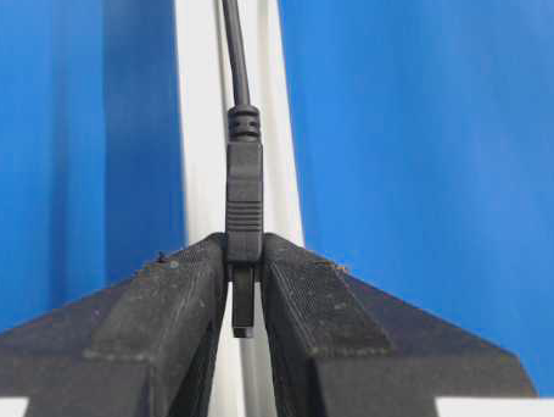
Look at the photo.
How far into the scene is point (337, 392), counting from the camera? About 0.071 meters.
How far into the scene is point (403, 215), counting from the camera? About 0.221 meters.
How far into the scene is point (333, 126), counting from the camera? About 0.233 meters.
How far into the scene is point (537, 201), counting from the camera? About 0.228 meters.
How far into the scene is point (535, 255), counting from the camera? About 0.220 meters.
